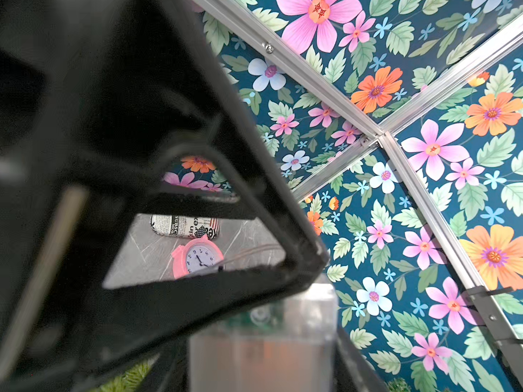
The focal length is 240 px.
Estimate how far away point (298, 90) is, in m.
0.51
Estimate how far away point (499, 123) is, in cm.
49.9
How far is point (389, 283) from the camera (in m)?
0.61
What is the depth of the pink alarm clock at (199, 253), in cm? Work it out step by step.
Actual size ≈ 10.7 cm
Edges: (173, 263), (217, 247)
Apparent size = sqrt((217 - 173)^2 + (263 - 247)^2) = 47 px
Depth = focal length * actual size / apparent size = 240 * 10.7 / 47 = 54.6 cm
